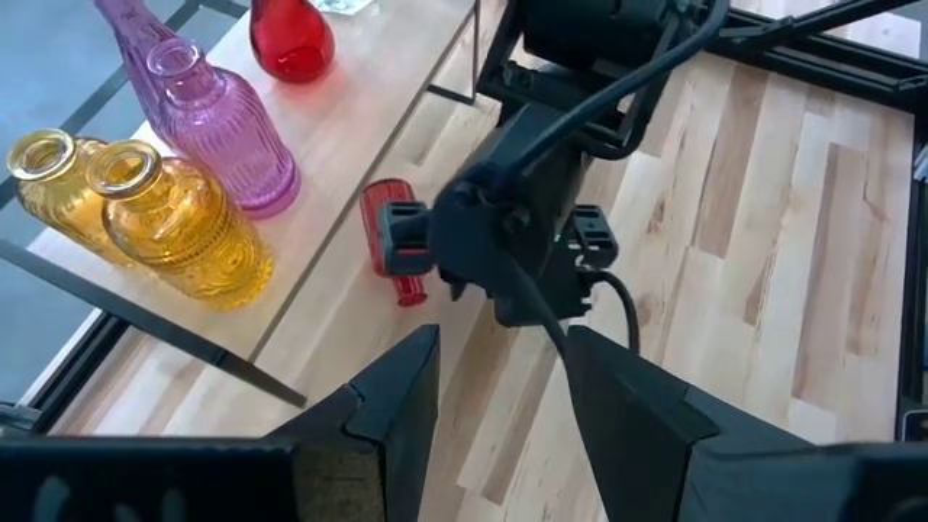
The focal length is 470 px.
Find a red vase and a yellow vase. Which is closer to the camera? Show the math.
Red vase: at (292, 31), depth ≈ 38.0 cm
Yellow vase: at (176, 224), depth ≈ 24.7 cm
Depths: 24.7 < 38.0
Answer: yellow vase
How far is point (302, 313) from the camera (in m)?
0.479
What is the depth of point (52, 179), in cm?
26.0
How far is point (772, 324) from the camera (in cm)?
48.2
